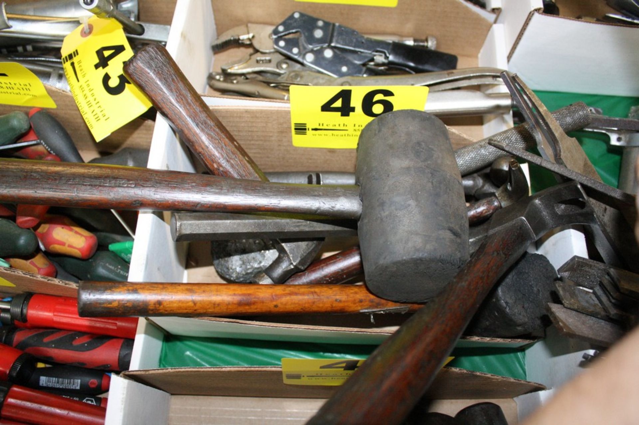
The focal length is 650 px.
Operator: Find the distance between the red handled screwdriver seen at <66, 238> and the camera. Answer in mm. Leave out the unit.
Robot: 503
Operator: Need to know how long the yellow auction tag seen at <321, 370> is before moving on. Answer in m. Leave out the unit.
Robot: 0.118
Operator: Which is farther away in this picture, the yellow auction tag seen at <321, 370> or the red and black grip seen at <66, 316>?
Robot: red and black grip
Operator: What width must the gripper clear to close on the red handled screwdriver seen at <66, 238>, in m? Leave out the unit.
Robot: 0.028
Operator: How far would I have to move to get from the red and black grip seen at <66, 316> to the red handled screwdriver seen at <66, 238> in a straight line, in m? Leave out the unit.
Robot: 0.065
